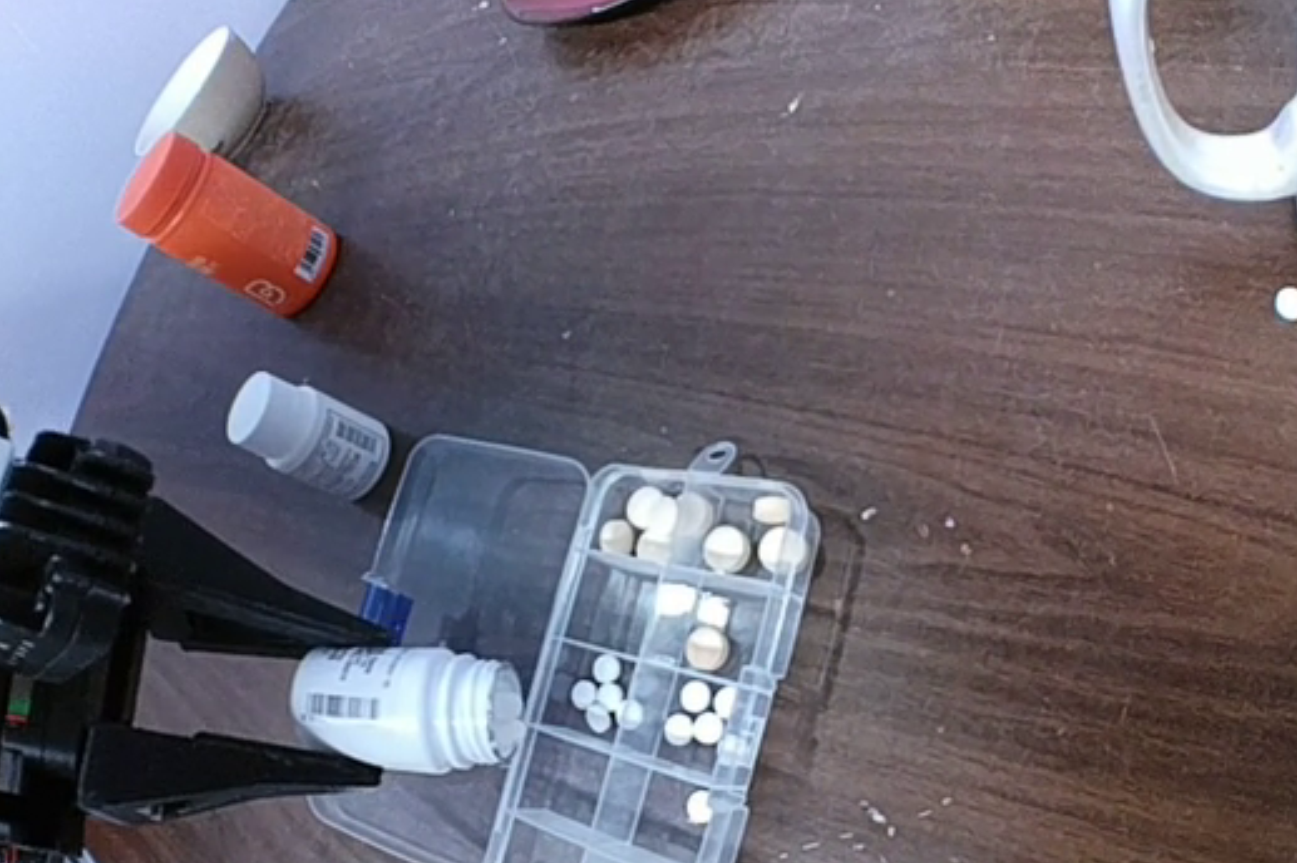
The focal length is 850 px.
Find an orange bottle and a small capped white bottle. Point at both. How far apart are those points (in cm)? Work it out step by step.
Orange bottle: at (227, 227), depth: about 34.7 cm
Small capped white bottle: at (312, 435), depth: about 29.3 cm
Offset across the image: about 12.9 cm
Depth offset = 34.7 - 29.3 = 5.4 cm
Straight-line distance = sqrt(offset across the image^2 + depth offset^2) = sqrt(12.9^2 + 5.4^2) = 14.0 cm
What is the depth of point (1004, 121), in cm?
21.9
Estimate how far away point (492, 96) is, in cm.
36.9
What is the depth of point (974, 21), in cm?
23.4
